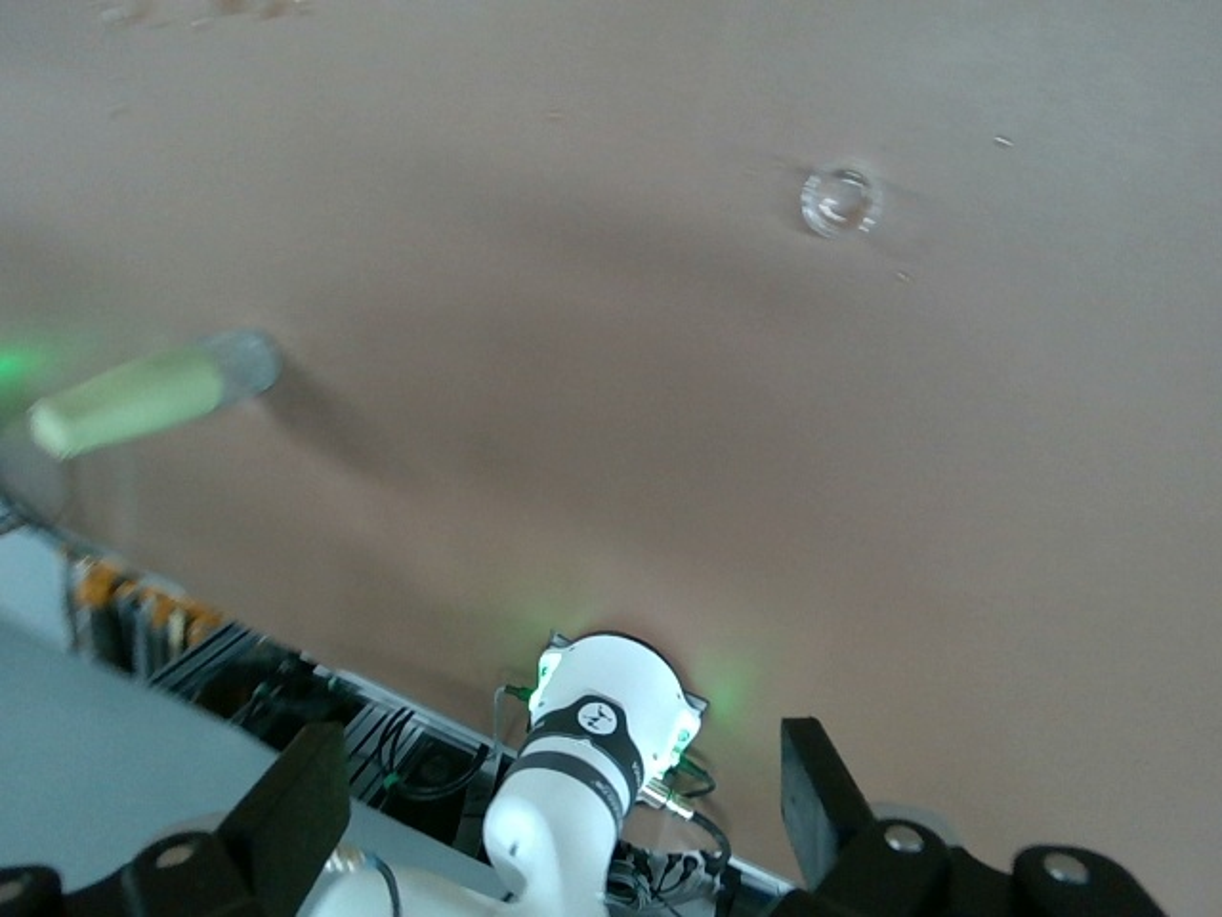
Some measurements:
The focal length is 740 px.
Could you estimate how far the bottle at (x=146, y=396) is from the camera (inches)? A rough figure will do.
26 in
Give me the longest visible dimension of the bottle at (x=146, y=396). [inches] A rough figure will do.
9 in
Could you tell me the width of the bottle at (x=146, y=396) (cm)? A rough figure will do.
7 cm
